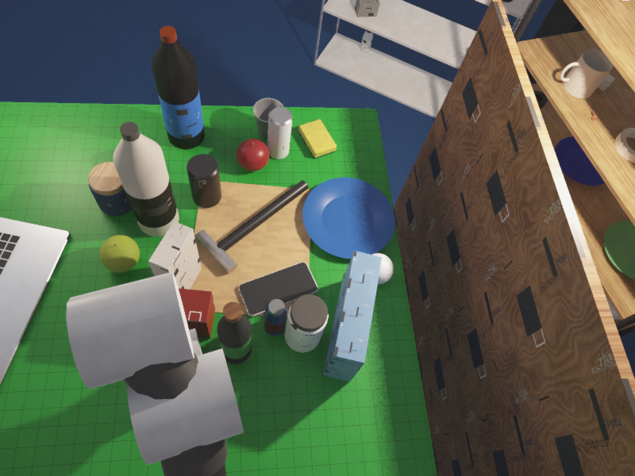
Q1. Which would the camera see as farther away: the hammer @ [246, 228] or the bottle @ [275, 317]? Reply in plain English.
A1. The hammer, I'd say.

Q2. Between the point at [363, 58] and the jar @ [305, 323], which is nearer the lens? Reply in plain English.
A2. The jar @ [305, 323] is nearer the lens.

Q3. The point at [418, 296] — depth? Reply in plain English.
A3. The depth is 160.4 centimeters.

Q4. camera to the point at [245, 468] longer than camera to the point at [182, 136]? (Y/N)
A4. N

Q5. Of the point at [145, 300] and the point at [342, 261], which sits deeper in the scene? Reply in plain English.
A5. I think the point at [342, 261].

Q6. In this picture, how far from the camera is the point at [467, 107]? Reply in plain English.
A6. Depth: 122.6 centimeters.

